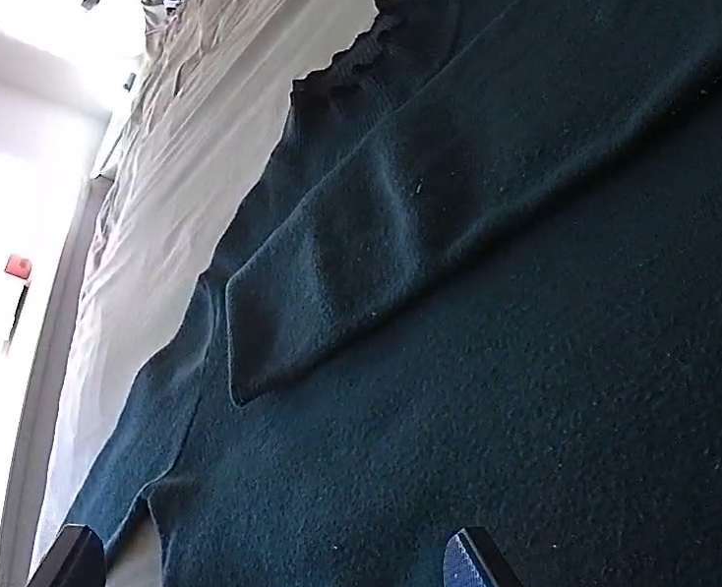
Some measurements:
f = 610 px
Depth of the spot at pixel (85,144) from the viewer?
Approximately 2.103 meters.
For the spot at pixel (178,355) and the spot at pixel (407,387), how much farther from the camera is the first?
0.205 meters more distance.
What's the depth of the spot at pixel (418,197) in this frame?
The spot at pixel (418,197) sits about 0.254 meters away.
